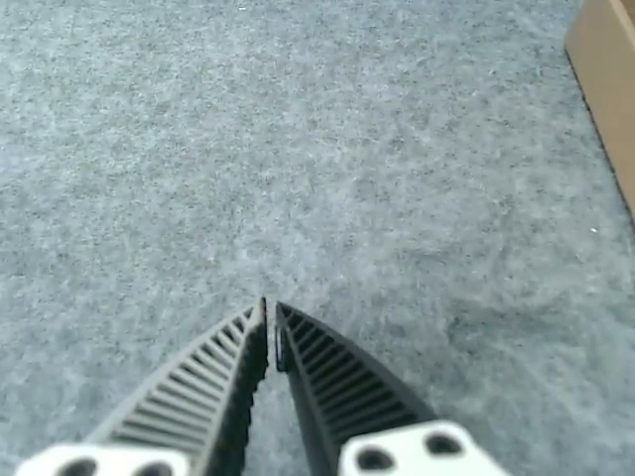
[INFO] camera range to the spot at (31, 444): 15.0 cm
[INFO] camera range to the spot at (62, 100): 21.0 cm
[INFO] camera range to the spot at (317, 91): 21.3 cm
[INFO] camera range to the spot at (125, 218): 18.5 cm
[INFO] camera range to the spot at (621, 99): 19.5 cm
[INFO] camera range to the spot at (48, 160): 19.7 cm
